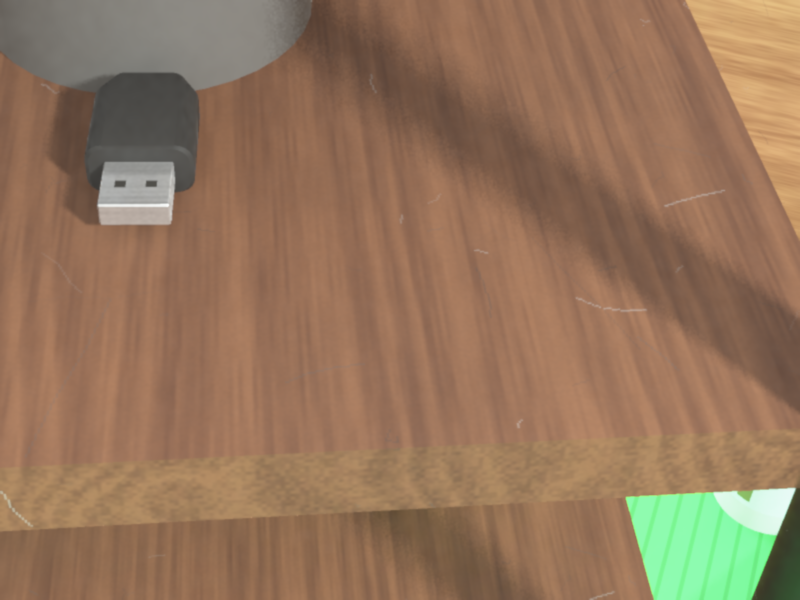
What's the straight distance from the spot at (631, 584) over to the USB stick at pixel (142, 146)? I need it in inches. Answer in JSON.

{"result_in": 7}

What's the straight distance from the spot at (1, 431) over to the spot at (529, 242)? I need it in inches. Answer in JSON.

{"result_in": 4}

What's the straight distance from the spot at (780, 502) over to the spot at (312, 347)? I need it in inches. Answer in JSON.

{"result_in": 20}

What's the straight distance from the spot at (156, 378) over to the spot at (130, 598)? I need it in inches. Answer in JSON.

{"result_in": 6}

What is the distance between the camera and the USB stick at pixel (142, 146)? I need it in inches. Answer in JSON.

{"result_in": 9}

